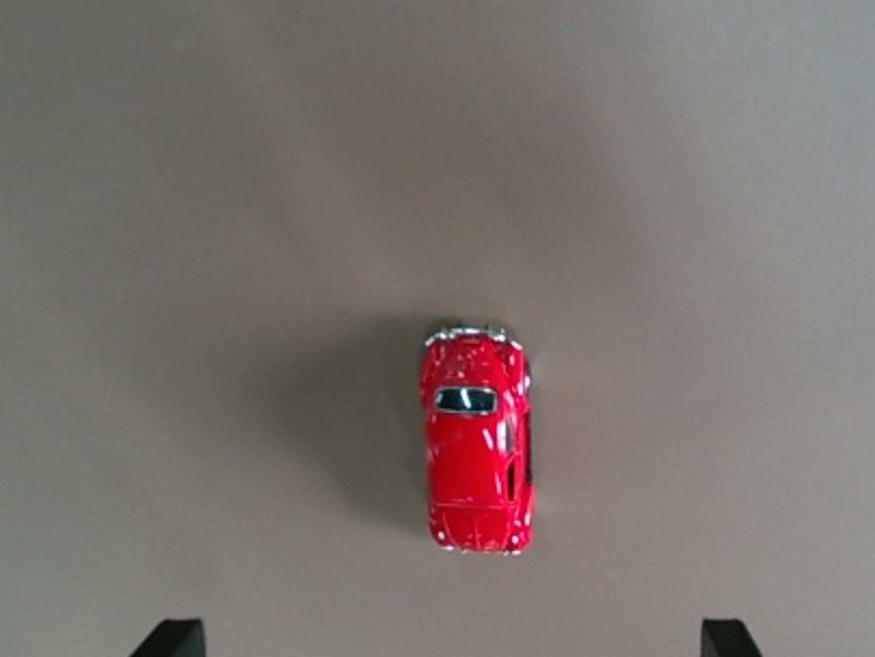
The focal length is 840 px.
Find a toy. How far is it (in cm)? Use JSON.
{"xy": [476, 441], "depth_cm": 34.2}
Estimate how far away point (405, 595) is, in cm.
41.6
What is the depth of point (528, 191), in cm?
32.9
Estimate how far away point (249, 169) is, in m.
0.341
